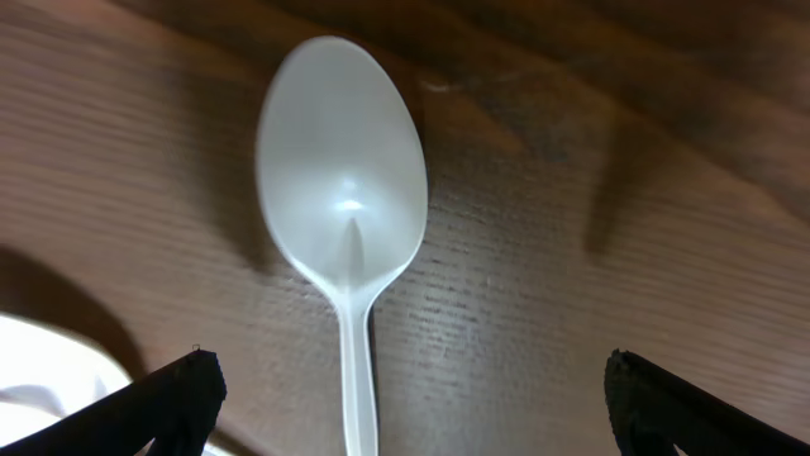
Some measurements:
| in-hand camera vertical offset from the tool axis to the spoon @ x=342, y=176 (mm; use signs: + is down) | -42 |
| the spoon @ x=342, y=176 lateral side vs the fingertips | left |
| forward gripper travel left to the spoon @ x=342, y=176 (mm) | 17 |
